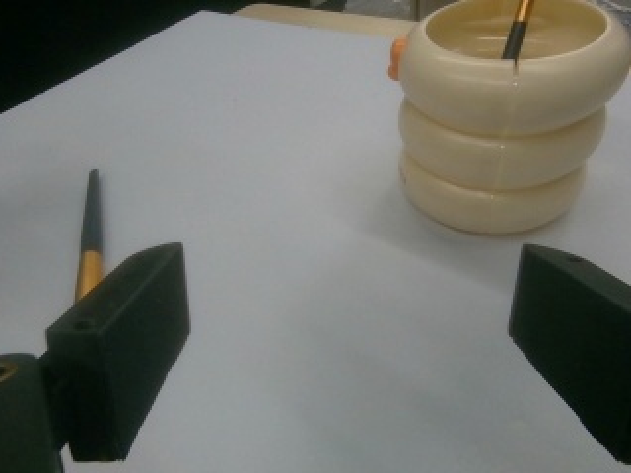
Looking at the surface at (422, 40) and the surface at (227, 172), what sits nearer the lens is the surface at (422, 40).
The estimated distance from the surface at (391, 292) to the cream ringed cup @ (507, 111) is 10.4 centimeters.
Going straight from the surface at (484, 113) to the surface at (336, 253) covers 11.0 centimeters.
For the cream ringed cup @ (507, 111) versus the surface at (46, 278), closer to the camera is the cream ringed cup @ (507, 111).
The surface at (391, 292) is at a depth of 22.9 centimeters.
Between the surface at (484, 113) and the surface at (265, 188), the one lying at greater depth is the surface at (265, 188).
